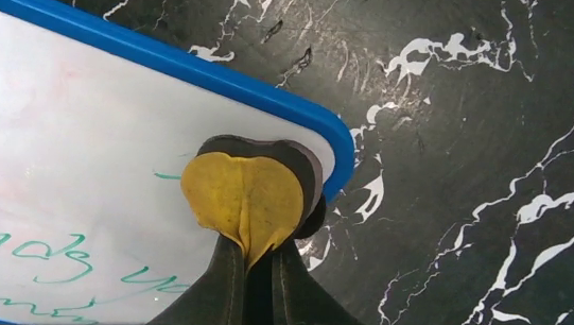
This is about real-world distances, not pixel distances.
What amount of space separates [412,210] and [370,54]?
0.087 m

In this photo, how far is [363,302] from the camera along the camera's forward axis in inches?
10.42

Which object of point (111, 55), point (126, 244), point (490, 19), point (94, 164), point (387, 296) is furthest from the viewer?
point (387, 296)

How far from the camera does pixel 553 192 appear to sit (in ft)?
0.832

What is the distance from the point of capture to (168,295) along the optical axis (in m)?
0.204

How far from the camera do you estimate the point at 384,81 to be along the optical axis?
243 mm

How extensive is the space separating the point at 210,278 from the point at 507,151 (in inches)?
8.01

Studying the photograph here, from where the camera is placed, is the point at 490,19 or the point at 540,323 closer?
the point at 490,19

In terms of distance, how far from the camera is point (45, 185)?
0.150 m

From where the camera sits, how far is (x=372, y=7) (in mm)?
237

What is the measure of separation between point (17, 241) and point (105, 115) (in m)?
0.087

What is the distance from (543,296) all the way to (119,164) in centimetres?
24.6

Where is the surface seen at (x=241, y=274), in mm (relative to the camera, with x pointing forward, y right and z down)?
(104, -10, 26)

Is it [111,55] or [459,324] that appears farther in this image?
[459,324]

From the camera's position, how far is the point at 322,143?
0.129m

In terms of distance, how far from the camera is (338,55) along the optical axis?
0.241 metres

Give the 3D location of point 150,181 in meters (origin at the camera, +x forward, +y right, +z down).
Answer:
(0.146, -0.044, 0.006)

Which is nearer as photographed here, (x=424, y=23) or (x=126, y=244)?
(x=126, y=244)

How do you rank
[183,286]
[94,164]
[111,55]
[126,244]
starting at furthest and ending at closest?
[183,286] → [126,244] → [94,164] → [111,55]

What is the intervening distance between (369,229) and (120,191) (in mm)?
150

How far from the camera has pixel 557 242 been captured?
10.18 inches

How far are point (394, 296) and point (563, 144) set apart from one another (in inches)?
4.81

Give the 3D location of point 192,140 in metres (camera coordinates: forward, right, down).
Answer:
(0.131, -0.027, -0.006)
